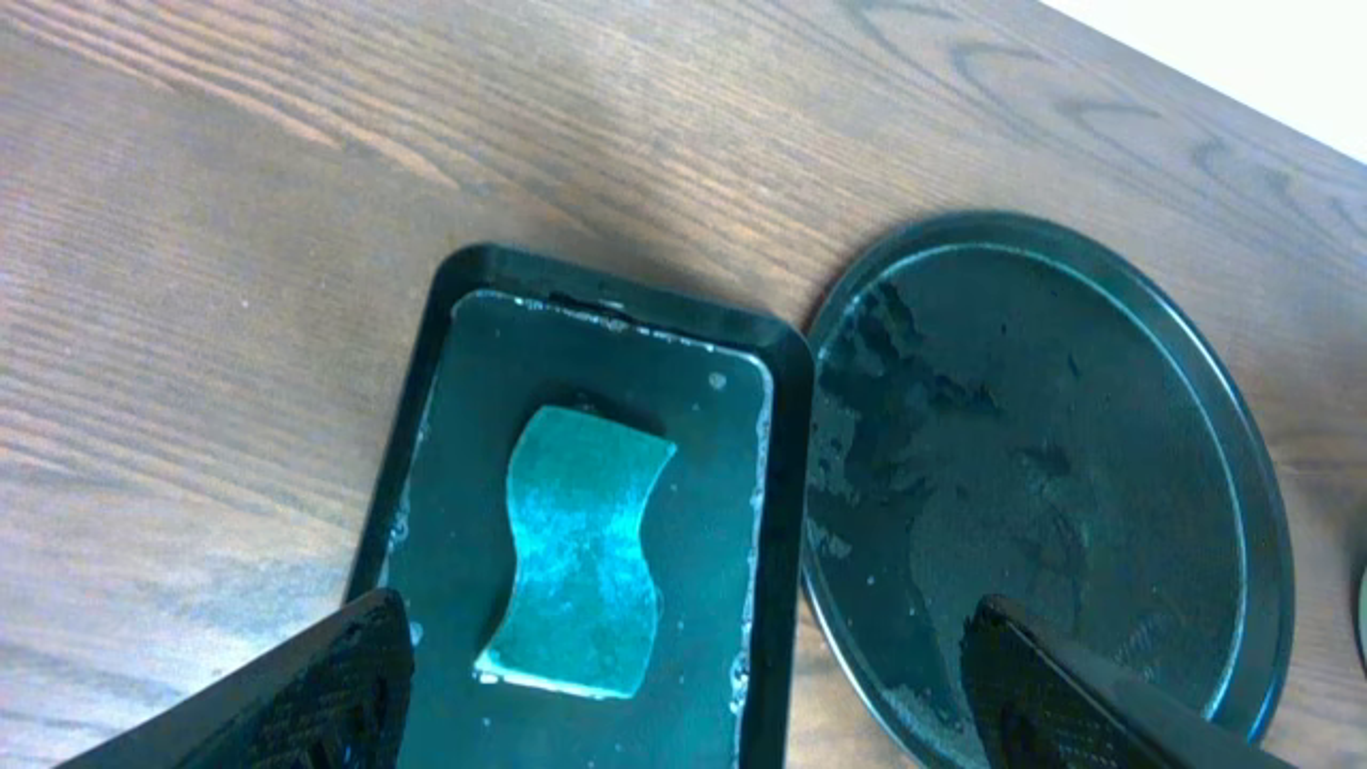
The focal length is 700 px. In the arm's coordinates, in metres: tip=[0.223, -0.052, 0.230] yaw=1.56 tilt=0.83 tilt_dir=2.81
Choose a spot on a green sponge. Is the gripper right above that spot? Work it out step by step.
Green sponge: pixel (571, 644)
Going straight down, the gripper lands at: (518, 616)
Error right in the picture ~ 0.023 m
Error up in the picture ~ -0.011 m
Picture right, in the arm's axes = (cos(yaw), sin(yaw)) = (cos(1.56), sin(1.56)) = (0.011, 1.000)
Picture up, in the arm's axes = (-sin(yaw), cos(yaw)) = (-1.000, 0.011)
Move = error right * picture right + error up * picture up = 0.023 * (0.011, 1.000) + (-0.011) * (-1.000, 0.011) = (0.011, 0.023) m
Target = tip + move = (0.223, -0.052) + (0.011, 0.023) = (0.234, -0.029) m
Distance to move = sqrt(0.011**2 + 0.023**2) = 0.025 m
Lined up (within 0.02 m)? 0.025 >= 0.02, so no
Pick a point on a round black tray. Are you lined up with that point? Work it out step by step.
Round black tray: pixel (1041, 468)
Going straight down, the gripper lands at: (518, 616)
Error right in the picture ~ 0.308 m
Error up in the picture ~ 0.088 m
Picture right, in the arm's axes = (cos(yaw), sin(yaw)) = (cos(1.56), sin(1.56)) = (0.011, 1.000)
Picture up, in the arm's axes = (-sin(yaw), cos(yaw)) = (-1.000, 0.011)
Move = error right * picture right + error up * picture up = 0.308 * (0.011, 1.000) + 0.088 * (-1.000, 0.011) = (-0.085, 0.309) m
Target = tip + move = (0.223, -0.052) + (-0.085, 0.309) = (0.138, 0.257) m
Distance to move = sqrt((-0.085)**2 + 0.309**2) = 0.320 m
Lined up (within 0.02 m)? 0.320 >= 0.02, so no
